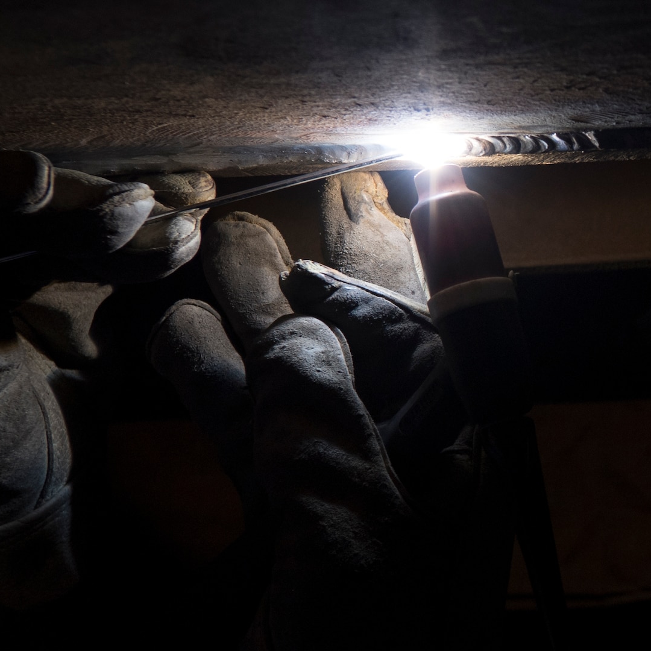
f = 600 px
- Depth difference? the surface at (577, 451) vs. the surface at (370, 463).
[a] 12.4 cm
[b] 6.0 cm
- [a]
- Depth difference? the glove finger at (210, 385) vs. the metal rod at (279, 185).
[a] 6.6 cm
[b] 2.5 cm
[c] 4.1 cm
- [c]
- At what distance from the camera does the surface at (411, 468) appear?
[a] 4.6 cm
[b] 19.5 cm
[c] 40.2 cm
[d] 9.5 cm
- [b]
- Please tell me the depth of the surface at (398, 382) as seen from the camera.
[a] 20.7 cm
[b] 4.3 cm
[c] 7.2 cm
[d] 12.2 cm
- [a]
